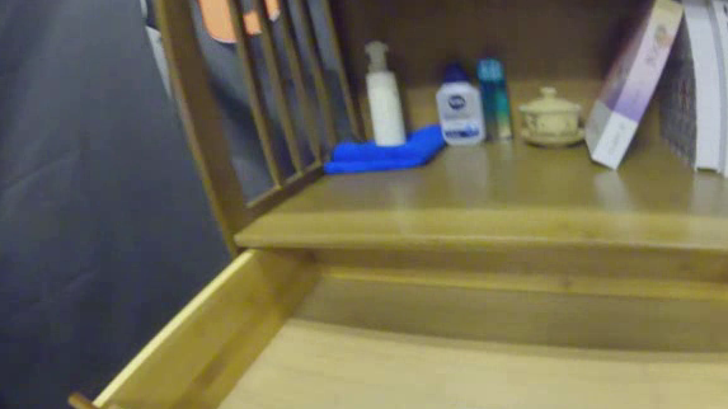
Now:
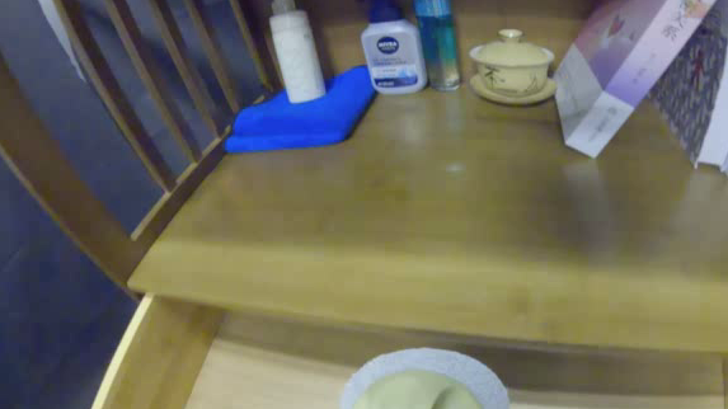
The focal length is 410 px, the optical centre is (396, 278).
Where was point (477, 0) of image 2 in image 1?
[523, 70]
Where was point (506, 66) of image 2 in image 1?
[544, 112]
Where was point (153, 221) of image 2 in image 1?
[264, 200]
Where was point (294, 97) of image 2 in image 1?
[380, 142]
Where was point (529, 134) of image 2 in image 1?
[565, 162]
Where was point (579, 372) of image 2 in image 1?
[626, 334]
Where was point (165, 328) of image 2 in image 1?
[255, 284]
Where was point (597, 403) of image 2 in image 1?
[646, 356]
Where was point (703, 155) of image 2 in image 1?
[699, 160]
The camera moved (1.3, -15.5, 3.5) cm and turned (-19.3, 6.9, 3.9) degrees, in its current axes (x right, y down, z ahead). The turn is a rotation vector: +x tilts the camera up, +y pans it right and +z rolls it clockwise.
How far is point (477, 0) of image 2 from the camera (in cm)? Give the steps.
Same point in image 1: (523, 70)
Lens distortion: too large to triangulate
Depth ≈ 32.3 cm
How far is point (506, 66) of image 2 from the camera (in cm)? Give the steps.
Same point in image 1: (544, 112)
Lens distortion: too large to triangulate
Depth ≈ 31.9 cm
